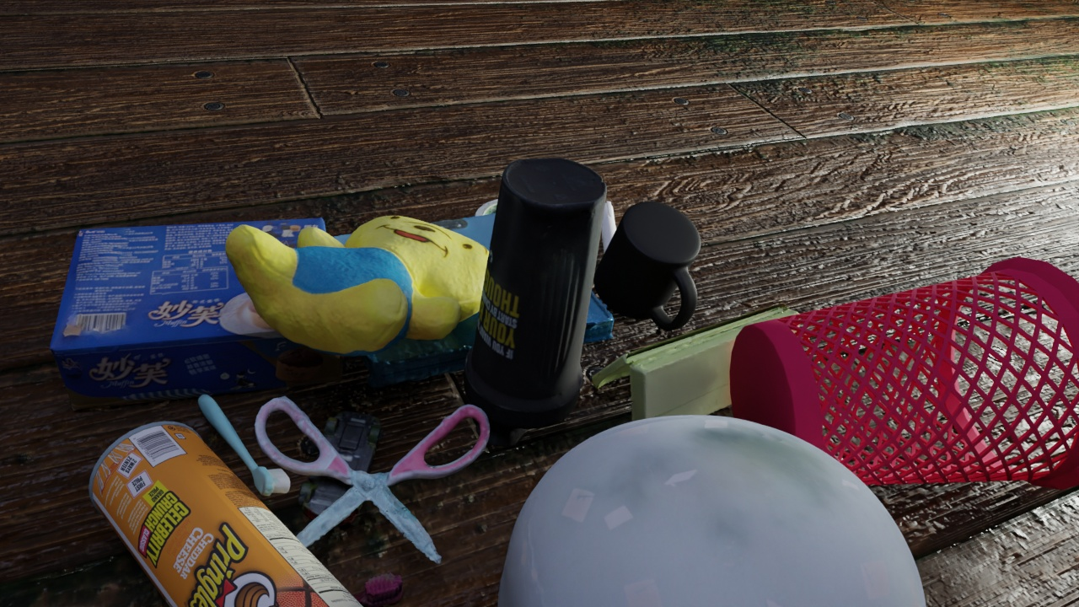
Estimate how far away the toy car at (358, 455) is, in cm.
55.7
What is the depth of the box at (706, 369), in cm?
67.4
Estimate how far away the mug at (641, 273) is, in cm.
74.1
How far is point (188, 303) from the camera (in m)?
0.617
